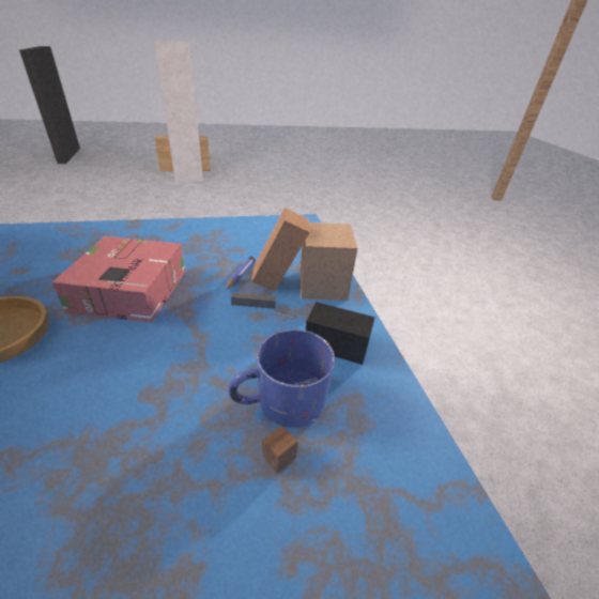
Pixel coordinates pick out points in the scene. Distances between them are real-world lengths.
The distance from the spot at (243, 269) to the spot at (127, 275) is 7 inches.
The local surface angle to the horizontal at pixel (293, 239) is 90°.
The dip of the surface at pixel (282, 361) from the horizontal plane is 88°.
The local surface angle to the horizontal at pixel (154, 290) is 89°.
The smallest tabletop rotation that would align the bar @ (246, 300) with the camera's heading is 90°.
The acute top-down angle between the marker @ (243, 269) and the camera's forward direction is 16°.
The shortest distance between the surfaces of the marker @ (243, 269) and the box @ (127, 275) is 3 inches.
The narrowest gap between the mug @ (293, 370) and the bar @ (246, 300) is 5 inches.
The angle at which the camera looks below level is 37°.
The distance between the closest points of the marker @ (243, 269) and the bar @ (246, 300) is 1 inch.
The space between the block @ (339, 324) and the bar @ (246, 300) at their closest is 3 inches.
